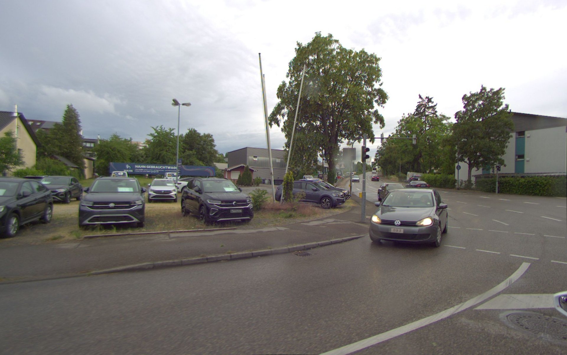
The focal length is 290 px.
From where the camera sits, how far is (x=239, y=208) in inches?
385

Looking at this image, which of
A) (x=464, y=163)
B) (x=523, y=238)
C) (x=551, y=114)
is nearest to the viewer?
(x=523, y=238)

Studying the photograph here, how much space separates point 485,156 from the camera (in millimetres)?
34949

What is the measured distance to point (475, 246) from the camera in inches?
279

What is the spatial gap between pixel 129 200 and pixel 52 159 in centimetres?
4085

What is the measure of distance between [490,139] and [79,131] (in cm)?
6247

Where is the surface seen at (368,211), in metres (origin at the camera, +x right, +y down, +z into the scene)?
(4.05, 1.48, 14.30)

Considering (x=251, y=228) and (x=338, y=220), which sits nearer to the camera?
(x=251, y=228)

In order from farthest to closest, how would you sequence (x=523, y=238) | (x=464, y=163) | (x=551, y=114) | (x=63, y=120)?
(x=63, y=120) → (x=464, y=163) → (x=551, y=114) → (x=523, y=238)

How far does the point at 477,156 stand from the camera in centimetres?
4166

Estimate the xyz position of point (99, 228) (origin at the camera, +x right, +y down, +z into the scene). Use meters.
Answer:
(-5.28, 1.32, 8.24)

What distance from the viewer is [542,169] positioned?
34.8m

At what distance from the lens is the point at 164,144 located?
69.0 metres

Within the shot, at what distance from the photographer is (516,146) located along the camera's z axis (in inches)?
1471

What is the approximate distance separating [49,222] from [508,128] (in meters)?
47.5

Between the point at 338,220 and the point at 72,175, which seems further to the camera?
the point at 72,175

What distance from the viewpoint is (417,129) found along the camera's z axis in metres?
65.8

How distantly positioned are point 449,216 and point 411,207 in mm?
6476

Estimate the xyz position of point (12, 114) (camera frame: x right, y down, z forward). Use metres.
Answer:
(-30.92, -7.05, 32.92)

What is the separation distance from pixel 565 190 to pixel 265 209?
33.5 metres

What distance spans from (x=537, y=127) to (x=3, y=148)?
56227mm

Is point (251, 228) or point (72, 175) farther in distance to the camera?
point (72, 175)

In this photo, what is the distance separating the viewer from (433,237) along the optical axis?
25.2 feet
